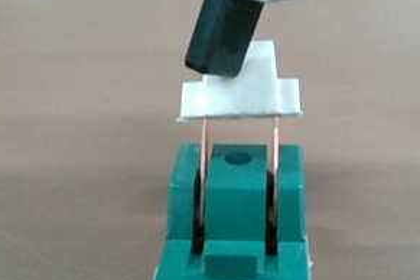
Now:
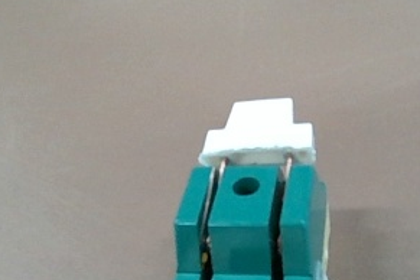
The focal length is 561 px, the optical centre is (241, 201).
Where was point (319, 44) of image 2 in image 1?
hidden
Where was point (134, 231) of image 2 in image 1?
[96, 228]
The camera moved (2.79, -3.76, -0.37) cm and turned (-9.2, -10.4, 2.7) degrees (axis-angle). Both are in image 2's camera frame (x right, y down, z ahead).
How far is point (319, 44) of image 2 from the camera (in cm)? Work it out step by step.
Same point in image 1: hidden, so can't triangulate
Depth by eye ≈ 33.3 cm
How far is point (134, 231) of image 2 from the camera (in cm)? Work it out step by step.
Same point in image 1: (96, 228)
Lens distortion: small
With the camera's turn undone = (96, 228) rotated by (9.2, 10.4, -2.7) degrees = (200, 142)
Parallax in y = 142 − 231 = -89 px
Pixels from centre = 142 − 201 = -59 px
Depth = (focal length × move down − pixels from centre × move ahead) / parallax = (561 × (-3.76) − (-59) × (-0.37)) / (-89) = (-2109.36 − 21.83) / (-89) = -2131.19 / (-89) = 23.9 cm
